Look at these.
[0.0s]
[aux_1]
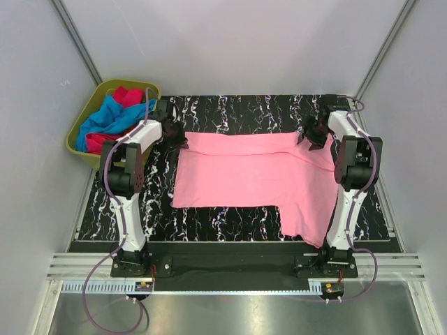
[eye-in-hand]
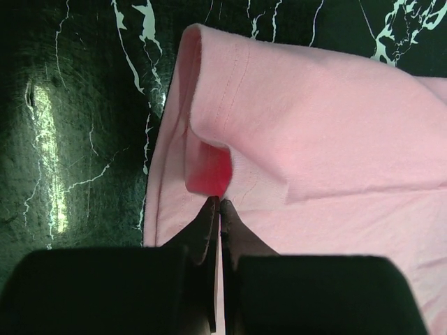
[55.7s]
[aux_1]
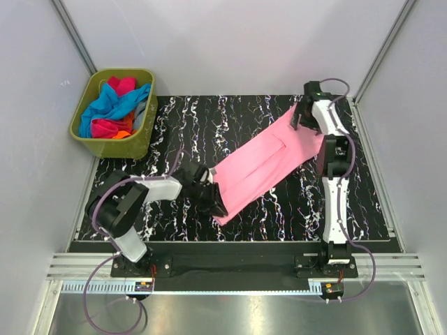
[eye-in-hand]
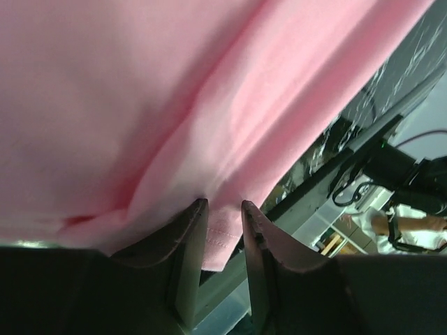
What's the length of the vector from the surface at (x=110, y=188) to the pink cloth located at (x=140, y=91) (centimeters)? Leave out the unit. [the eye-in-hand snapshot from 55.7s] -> 4.0
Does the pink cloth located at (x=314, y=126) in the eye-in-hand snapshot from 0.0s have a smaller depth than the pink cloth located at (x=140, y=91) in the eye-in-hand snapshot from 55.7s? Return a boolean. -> False
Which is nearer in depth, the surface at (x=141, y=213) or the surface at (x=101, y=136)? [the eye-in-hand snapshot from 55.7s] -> surface at (x=101, y=136)
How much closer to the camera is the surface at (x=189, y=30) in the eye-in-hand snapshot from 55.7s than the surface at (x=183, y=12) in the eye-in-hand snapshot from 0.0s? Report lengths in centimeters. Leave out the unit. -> 4.7
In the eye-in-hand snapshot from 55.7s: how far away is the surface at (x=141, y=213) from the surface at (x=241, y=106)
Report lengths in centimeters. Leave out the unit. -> 6.5
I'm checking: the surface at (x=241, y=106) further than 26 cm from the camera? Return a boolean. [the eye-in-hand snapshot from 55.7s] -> False
